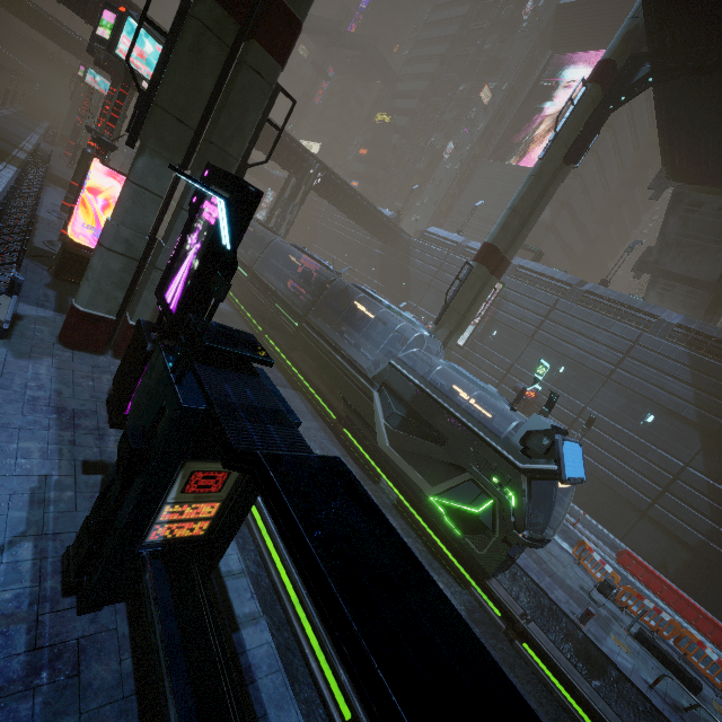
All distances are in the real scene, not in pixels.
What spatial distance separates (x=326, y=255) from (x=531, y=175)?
117 feet

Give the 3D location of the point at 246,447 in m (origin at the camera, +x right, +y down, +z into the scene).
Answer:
(-1.23, 0.92, 3.87)

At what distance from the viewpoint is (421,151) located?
58062 mm

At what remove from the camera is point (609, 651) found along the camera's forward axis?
10789mm

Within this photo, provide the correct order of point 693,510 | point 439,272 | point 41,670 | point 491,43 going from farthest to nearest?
point 491,43
point 439,272
point 693,510
point 41,670

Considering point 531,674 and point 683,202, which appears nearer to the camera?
point 531,674

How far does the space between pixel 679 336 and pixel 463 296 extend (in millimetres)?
15798

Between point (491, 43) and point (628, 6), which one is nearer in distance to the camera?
point (628, 6)

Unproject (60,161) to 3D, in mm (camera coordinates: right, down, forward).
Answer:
(-29851, -19770, 35844)

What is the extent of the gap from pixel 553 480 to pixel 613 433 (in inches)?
686

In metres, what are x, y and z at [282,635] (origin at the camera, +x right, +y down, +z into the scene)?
(-1.52, 5.31, 6.98)

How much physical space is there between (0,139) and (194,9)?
35.8 m

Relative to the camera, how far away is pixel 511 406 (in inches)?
488

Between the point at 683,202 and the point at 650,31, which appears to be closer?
the point at 650,31

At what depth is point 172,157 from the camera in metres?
8.93

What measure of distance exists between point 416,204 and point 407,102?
18.9 metres

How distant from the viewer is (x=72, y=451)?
6.98 metres

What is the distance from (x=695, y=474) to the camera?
2061 cm

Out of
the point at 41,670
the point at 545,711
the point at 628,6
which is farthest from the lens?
the point at 628,6

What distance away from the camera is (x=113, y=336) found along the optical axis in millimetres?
10648

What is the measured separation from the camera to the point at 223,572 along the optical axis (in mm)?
6434

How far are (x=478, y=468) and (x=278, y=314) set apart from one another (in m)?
14.8

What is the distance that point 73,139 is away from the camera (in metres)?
37.8
